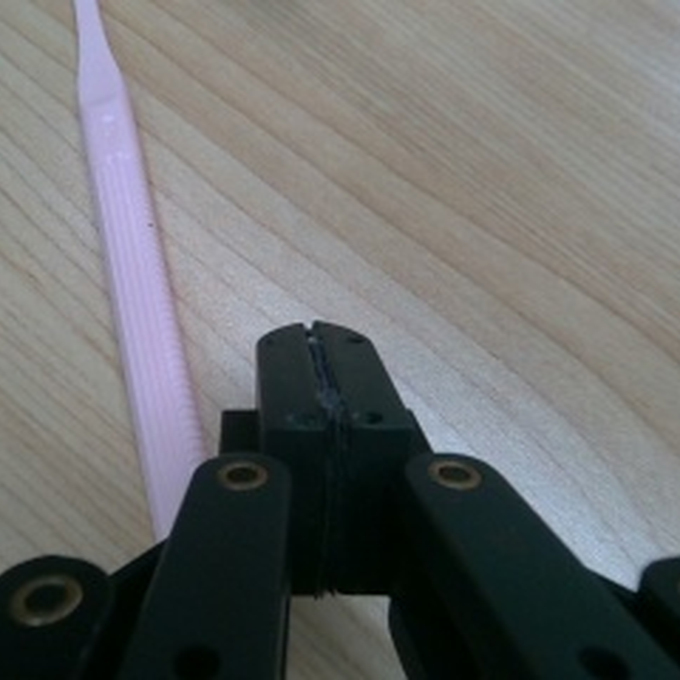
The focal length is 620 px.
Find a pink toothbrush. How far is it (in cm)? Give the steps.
Location: (131, 267)
Opposite edges: (108, 271), (163, 260)
Size in the image = √((163 - 108)² + (271 - 260)²) = 56 px
Physical size ≈ 1.3 cm
Distance = focal length · physical size / size in the image = 620 · 1.3 / 56 = 14.4 cm
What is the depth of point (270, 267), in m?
0.137
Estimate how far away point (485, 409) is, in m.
0.123
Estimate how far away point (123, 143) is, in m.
0.149
